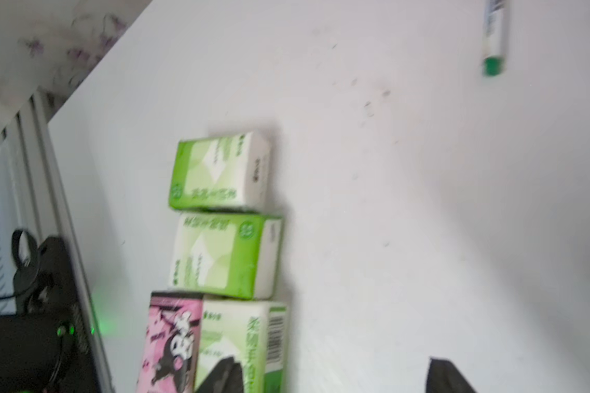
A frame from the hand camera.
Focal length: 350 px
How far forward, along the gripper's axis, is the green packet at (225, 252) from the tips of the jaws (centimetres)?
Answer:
Approximately 12.6 cm.
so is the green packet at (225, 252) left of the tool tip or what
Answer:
Yep.
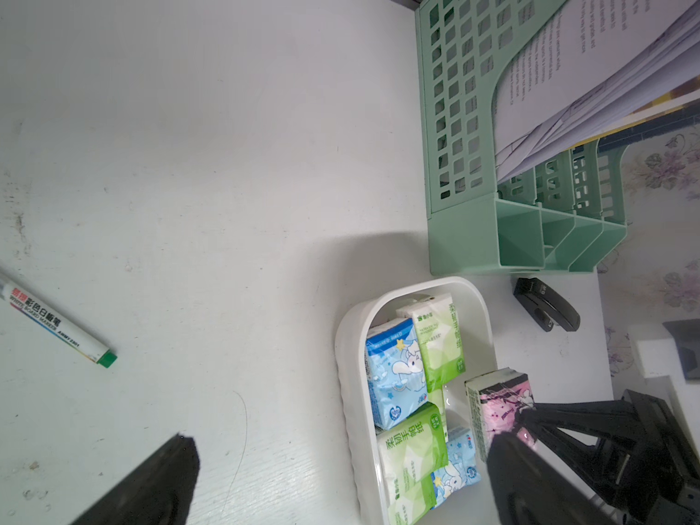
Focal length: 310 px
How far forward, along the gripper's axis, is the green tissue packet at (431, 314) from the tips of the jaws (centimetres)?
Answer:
Approximately 17.5 cm.
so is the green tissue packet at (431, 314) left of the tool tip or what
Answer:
Nope.
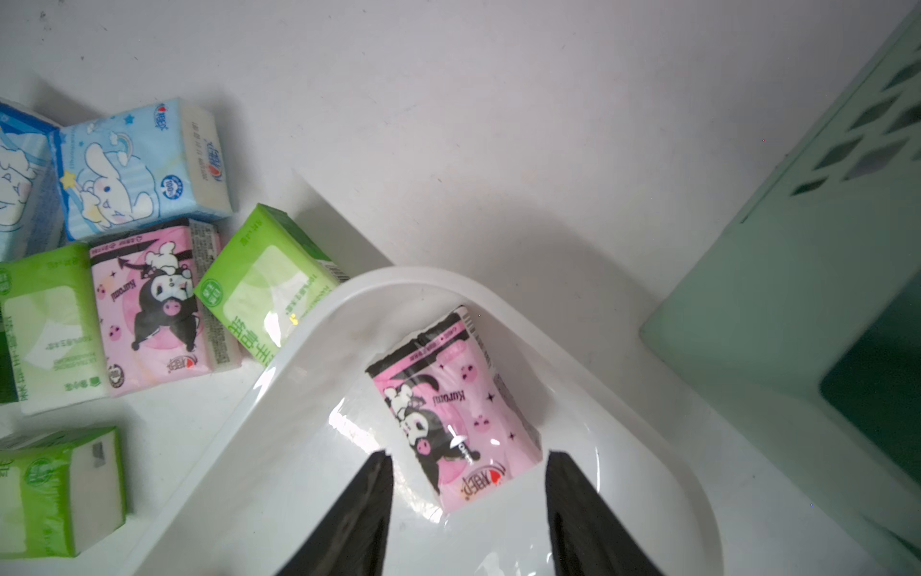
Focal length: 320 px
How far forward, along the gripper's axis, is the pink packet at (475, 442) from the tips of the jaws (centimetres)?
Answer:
Approximately 3.1 cm.
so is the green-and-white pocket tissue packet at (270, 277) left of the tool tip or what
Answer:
Yep.
